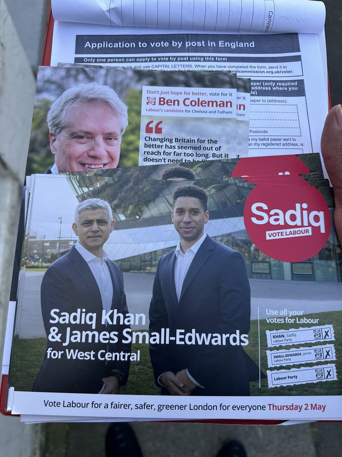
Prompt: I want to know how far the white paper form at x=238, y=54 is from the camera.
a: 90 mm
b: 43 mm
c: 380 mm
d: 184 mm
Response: c

